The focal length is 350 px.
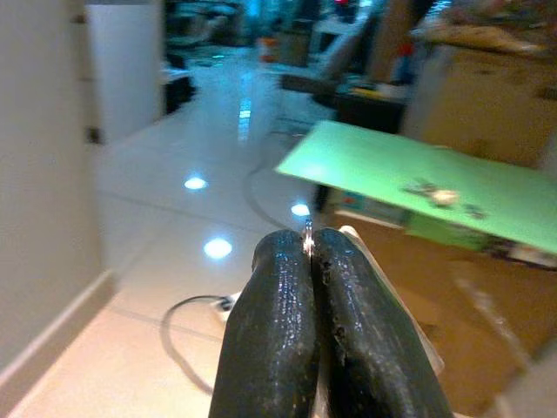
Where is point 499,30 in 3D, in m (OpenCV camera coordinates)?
(0.581, -0.462, 0.917)

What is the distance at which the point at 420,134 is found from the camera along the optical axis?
3.305 feet

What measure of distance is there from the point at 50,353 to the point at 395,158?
96.4cm

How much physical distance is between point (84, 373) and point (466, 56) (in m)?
1.233

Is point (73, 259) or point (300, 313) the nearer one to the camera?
point (300, 313)

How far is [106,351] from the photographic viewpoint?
2.995 feet

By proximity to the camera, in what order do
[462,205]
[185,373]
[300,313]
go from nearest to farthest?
[300,313], [462,205], [185,373]

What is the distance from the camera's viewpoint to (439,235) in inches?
25.13

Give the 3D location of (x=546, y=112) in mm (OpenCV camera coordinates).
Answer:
(690, -241, 903)

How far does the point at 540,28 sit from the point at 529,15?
4.9 cm

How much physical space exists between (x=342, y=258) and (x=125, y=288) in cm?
115.6

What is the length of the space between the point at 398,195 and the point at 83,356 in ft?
2.816

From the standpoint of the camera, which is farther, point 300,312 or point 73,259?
point 73,259

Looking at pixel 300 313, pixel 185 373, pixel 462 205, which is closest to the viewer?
pixel 300 313

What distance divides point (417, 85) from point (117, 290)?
1.167 m

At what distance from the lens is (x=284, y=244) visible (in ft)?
0.256

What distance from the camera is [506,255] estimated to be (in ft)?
2.005

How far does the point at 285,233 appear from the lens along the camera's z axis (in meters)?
0.083

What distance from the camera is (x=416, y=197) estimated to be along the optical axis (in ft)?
2.181

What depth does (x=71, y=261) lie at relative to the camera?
88.3 cm

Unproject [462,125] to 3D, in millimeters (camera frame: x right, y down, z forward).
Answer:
(503, -220, 956)

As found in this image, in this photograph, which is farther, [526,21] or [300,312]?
[526,21]

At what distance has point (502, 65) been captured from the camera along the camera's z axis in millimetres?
879
